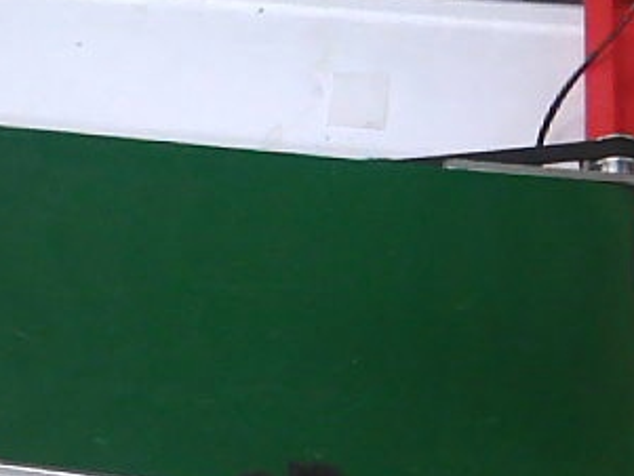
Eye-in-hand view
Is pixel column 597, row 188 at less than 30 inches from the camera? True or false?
True
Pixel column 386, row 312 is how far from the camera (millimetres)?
Looks like 368 millimetres.
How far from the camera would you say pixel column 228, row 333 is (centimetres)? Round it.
Approximately 36 centimetres.
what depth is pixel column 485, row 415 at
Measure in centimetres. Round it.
Roughly 34 centimetres.
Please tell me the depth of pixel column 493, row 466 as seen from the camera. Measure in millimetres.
About 330 millimetres from the camera.
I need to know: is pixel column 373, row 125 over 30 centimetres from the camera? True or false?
True
